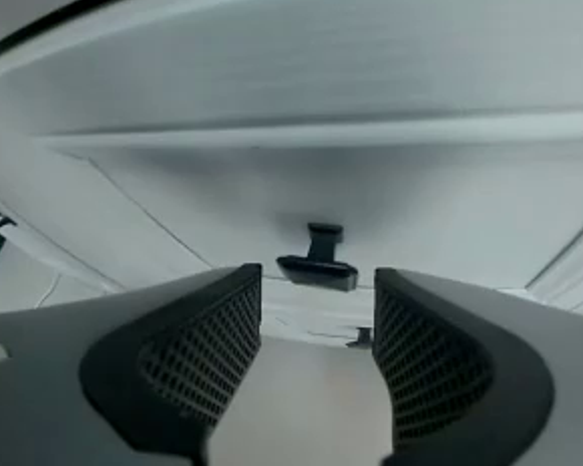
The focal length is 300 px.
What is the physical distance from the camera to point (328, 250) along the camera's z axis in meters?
0.13

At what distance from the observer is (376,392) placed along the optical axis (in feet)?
1.75

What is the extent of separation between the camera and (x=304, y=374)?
22.86 inches

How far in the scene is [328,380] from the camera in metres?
0.56

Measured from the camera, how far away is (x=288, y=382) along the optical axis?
583mm

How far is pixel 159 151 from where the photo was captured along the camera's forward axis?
0.356ft

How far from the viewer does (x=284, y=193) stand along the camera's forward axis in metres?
0.11

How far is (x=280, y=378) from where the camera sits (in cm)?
59.0

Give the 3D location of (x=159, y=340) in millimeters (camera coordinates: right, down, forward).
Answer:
(-30, 26, 71)

